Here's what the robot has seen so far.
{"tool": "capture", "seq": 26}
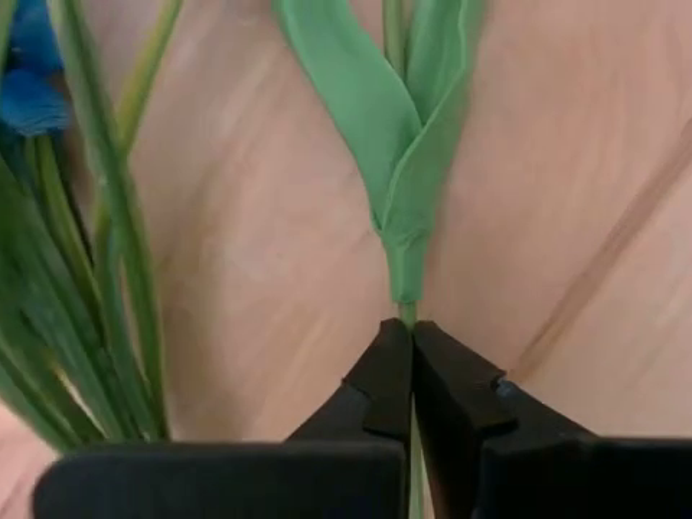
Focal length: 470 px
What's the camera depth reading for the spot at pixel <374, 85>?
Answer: 10.5 cm
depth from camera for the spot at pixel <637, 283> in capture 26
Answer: 10.5 cm
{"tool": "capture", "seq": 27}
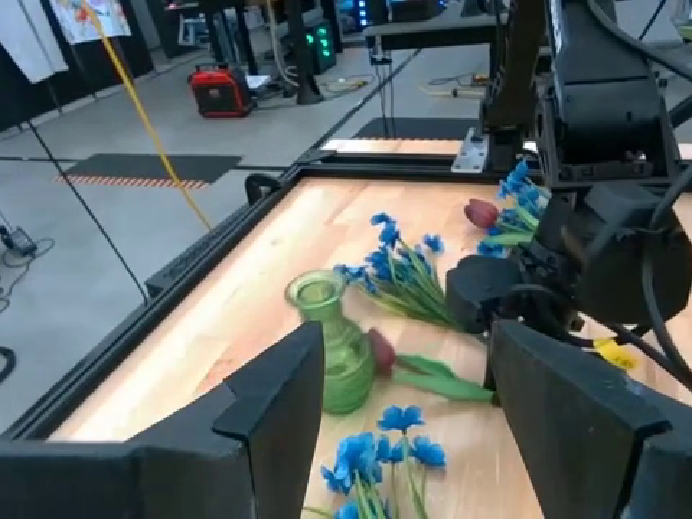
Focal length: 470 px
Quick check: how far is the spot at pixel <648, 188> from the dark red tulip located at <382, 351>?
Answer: 27.1 cm
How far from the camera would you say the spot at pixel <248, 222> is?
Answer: 76.4 cm
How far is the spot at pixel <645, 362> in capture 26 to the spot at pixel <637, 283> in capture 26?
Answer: 1.8 cm
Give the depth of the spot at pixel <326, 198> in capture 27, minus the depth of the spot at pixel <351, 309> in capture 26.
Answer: 70.0 cm
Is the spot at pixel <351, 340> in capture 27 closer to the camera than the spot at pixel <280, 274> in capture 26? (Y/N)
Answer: N
